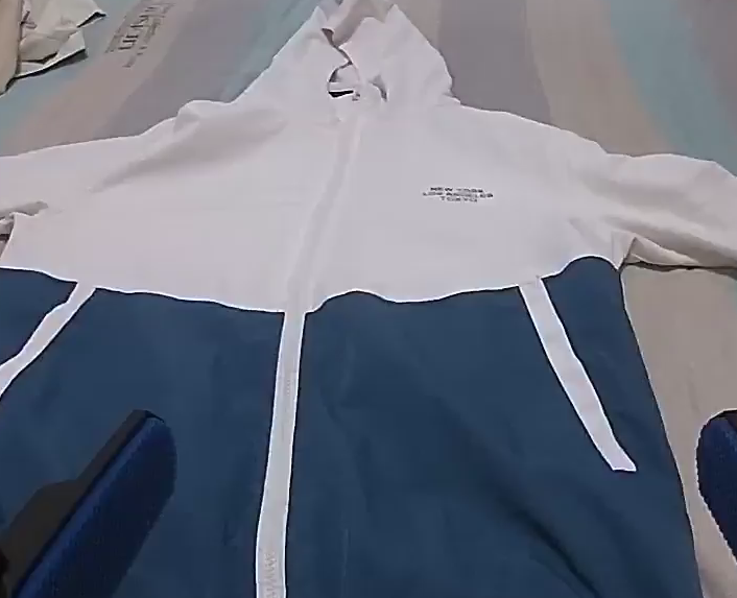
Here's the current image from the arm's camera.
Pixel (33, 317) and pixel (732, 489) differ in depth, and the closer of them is pixel (732, 489).
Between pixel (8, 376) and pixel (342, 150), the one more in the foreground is pixel (8, 376).
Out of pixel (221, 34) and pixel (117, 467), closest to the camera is pixel (117, 467).
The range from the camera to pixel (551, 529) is 32.0 cm.
